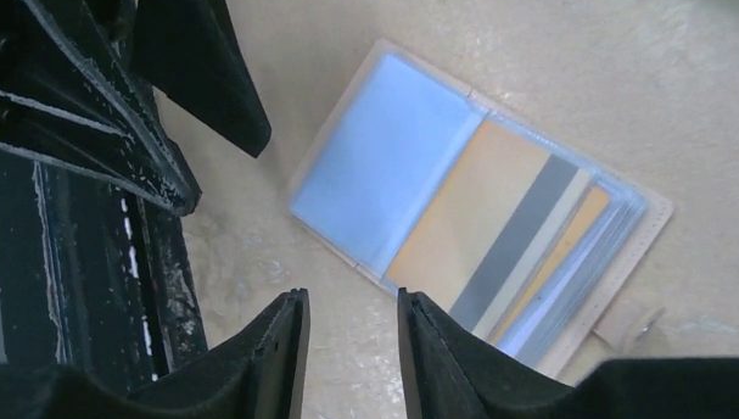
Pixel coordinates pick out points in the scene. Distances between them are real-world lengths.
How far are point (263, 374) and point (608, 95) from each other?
0.207 meters

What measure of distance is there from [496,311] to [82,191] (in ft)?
0.878

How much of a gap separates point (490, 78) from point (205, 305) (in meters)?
0.196

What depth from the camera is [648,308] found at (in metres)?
0.222

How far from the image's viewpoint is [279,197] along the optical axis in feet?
0.947

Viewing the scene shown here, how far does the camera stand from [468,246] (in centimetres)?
23.2

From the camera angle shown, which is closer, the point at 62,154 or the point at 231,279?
the point at 62,154

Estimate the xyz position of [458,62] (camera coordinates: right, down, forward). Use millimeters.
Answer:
(44, -73, 261)

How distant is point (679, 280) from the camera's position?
0.219 m

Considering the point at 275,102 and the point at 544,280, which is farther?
the point at 275,102

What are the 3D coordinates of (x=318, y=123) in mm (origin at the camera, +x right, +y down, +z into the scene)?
(-28, -47, 285)

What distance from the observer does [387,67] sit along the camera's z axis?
258 millimetres

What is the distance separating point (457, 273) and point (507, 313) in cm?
2.6

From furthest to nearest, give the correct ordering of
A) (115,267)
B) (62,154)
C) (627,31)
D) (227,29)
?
(115,267) > (627,31) > (227,29) > (62,154)

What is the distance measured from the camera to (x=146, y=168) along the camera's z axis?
192 millimetres

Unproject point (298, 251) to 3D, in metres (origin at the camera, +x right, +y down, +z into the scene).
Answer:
(-0.038, 0.022, 0.281)

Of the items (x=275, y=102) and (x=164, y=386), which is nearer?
(x=164, y=386)

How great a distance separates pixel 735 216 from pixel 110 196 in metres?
0.331

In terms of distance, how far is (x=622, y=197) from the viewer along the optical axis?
8.38 inches

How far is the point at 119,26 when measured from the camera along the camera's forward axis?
0.224 metres

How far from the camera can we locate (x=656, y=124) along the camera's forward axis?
228mm

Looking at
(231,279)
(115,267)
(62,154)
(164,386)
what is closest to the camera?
(164,386)
